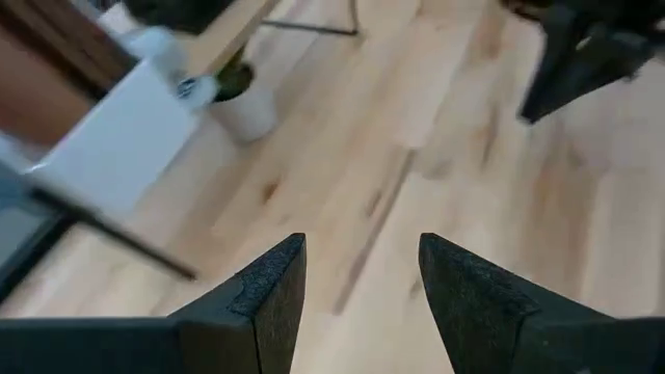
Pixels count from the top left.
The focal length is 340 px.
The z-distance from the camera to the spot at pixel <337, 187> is 37.3cm.
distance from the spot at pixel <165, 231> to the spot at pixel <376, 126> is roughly 27.7cm
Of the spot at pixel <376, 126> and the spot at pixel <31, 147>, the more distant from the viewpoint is the spot at pixel <376, 126>.
